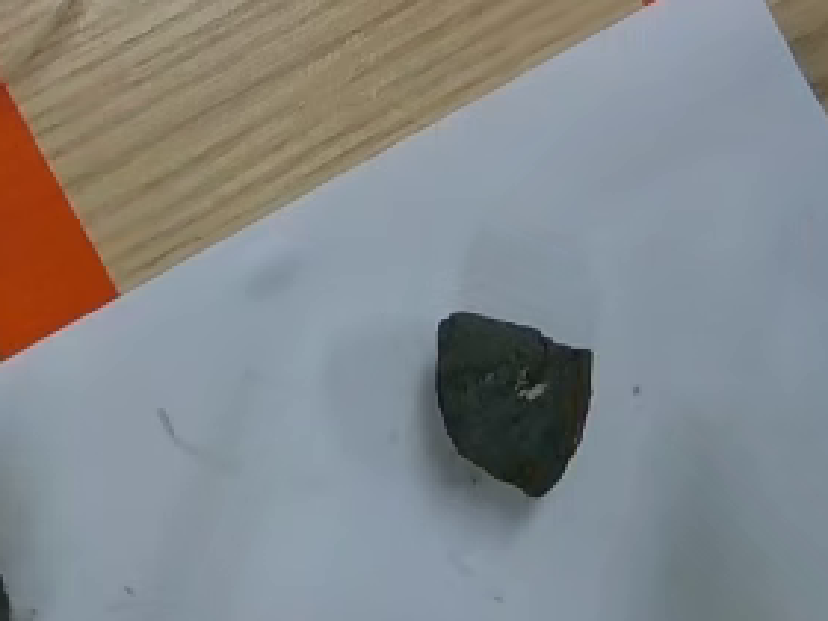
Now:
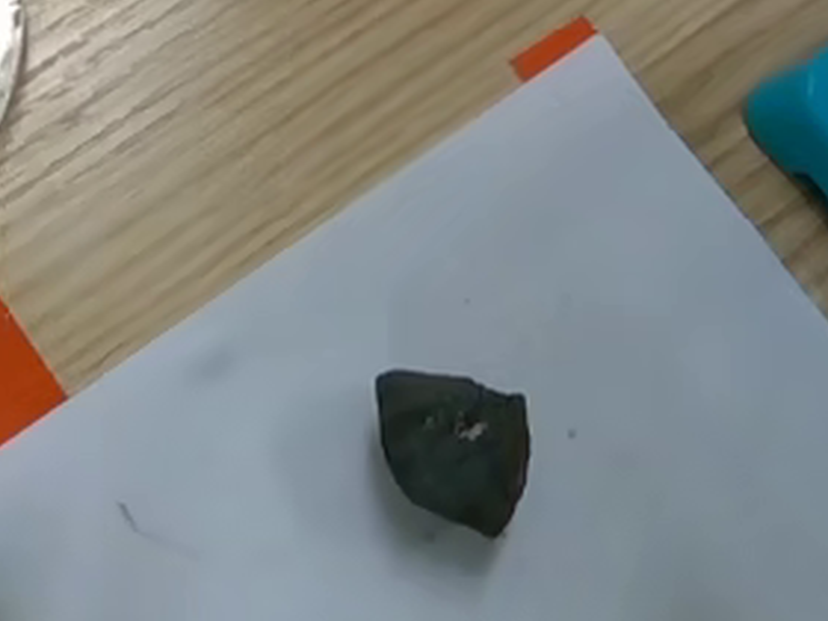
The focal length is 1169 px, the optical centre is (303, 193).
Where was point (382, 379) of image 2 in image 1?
[447, 325]
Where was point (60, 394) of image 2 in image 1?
[111, 291]
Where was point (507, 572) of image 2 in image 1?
[547, 523]
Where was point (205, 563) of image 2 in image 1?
[241, 478]
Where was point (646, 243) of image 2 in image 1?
[751, 198]
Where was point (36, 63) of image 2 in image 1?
out of view
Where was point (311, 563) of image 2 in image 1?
[348, 491]
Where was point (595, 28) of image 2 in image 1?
out of view
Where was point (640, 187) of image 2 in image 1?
[756, 135]
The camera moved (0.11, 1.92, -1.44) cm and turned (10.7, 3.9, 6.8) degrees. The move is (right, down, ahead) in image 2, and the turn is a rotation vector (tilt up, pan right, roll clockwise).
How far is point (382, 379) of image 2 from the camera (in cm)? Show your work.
In image 1: (447, 325)
Lens distortion: small
Without the rotation = (447, 325) rotated by (-10.7, -3.9, -6.8) degrees = (399, 537)
Parallax in y = 537 - 379 = 158 px
Pixels from centre = 537 - 193 = 344 px
Depth = (focal length * move down - pixels from centre * move ahead) / parallax = (1169 * 1.92 - 344 * (-1.44)) / 158 = (2244.48 - (-495.36)) / 158 = 2739.84 / 158 = 17.3 cm
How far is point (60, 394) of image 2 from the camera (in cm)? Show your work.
In image 1: (111, 291)
Lens distortion: small
Without the rotation = (111, 291) rotated by (-10.7, -3.9, -6.8) degrees = (47, 548)
Parallax in y = 548 - 394 = 154 px
Pixels from centre = 548 - 193 = 355 px
Depth = (focal length * move down - pixels from centre * move ahead) / parallax = (1169 * 1.92 - 355 * (-1.44)) / 154 = (2244.48 - (-511.2)) / 154 = 2755.68 / 154 = 17.9 cm
